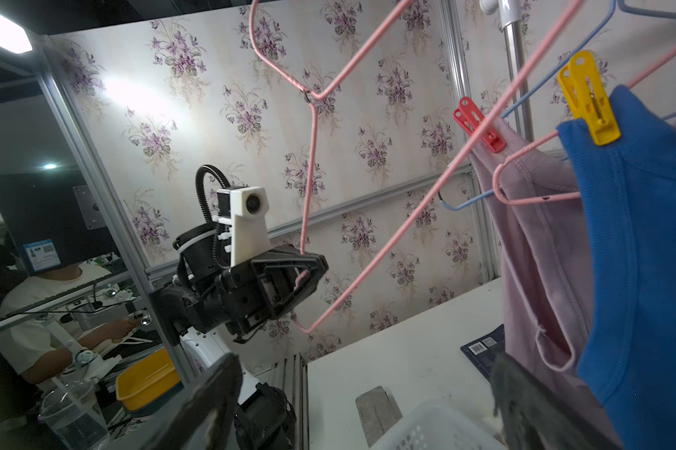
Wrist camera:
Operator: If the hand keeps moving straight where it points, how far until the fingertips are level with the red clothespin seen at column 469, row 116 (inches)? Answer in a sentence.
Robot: The along-axis distance from the fingertips to the red clothespin seen at column 469, row 116 works out to 7.3 in.
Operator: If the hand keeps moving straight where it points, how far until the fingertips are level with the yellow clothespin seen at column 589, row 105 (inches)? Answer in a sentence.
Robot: The along-axis distance from the fingertips to the yellow clothespin seen at column 589, row 105 works out to 4.4 in.
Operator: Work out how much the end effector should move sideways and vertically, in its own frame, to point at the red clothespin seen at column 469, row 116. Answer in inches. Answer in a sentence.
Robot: Aligning the claw with the red clothespin seen at column 469, row 116 in the gripper frame takes 3.7 in right and 2.6 in up.
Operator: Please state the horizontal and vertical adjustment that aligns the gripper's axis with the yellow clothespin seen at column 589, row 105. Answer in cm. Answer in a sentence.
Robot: To line the gripper up with the yellow clothespin seen at column 589, row 105 in its own frame, it should move 14.2 cm right and 7.9 cm up.
